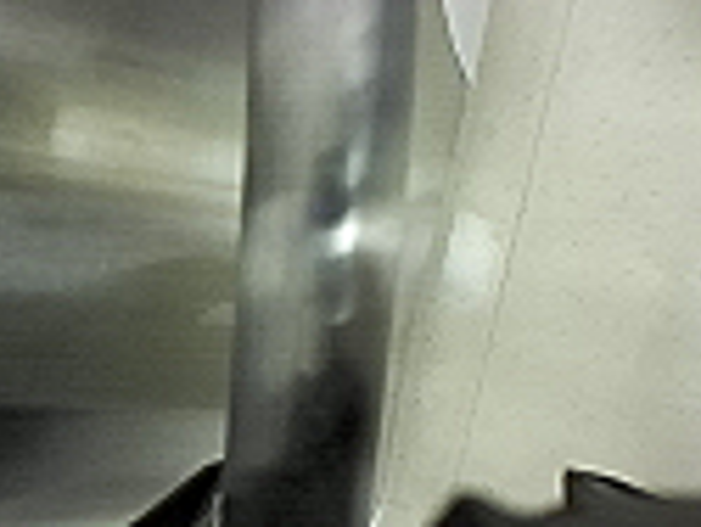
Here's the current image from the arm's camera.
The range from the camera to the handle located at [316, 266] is 83 millimeters.
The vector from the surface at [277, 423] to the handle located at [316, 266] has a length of 29 millimeters.
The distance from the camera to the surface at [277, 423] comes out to 88 millimeters.
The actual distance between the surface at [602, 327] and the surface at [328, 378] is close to 783 millimeters.
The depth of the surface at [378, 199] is 86 millimeters.
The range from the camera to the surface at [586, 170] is 754 millimeters.
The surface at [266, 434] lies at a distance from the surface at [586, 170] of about 772 millimeters.
